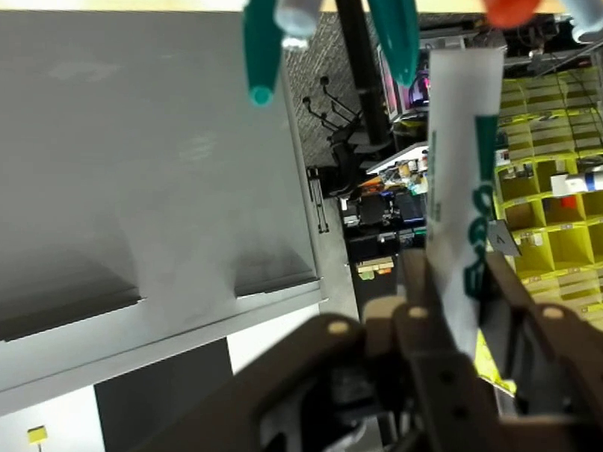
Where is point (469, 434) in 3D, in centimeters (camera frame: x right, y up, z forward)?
(2.5, -3.1, 7.9)

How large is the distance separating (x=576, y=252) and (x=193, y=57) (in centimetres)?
332.1

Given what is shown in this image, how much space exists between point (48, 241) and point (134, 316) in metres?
0.272

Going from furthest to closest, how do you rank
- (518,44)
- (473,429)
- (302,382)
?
(518,44) → (302,382) → (473,429)

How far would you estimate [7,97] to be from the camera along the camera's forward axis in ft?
3.451

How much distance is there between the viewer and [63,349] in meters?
1.158

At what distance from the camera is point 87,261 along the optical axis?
46.18 inches

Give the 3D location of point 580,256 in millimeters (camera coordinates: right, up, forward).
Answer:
(2021, -222, 3788)

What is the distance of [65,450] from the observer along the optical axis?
383.2 cm

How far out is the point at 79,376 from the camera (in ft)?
3.860

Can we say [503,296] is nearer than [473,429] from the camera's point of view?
No

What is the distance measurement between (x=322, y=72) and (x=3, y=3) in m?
3.580

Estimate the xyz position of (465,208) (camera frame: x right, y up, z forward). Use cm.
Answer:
(4.3, 0.5, 14.0)

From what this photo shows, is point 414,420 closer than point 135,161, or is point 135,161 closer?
point 414,420

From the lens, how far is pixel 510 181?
373.0 centimetres

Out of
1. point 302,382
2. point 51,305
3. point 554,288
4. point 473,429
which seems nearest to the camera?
point 473,429

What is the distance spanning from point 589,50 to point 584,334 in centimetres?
381.3

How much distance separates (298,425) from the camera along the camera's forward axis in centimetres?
10.5

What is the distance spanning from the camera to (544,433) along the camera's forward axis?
88mm

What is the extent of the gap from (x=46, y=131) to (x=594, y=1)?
1.128m

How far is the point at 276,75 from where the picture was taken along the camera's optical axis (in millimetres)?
130

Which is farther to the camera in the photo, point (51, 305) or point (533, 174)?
point (533, 174)

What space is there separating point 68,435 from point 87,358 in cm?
307.5
